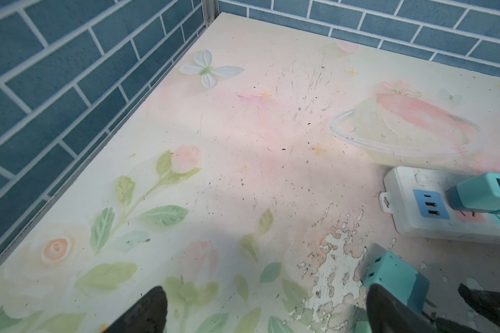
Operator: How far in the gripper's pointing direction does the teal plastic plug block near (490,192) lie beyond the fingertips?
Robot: For the fingertips to be even with the teal plastic plug block near (490,192), the arm must advance 11.1 centimeters.
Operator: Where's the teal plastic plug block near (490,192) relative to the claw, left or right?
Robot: Relative to the gripper, the teal plastic plug block near (490,192) is on the right.
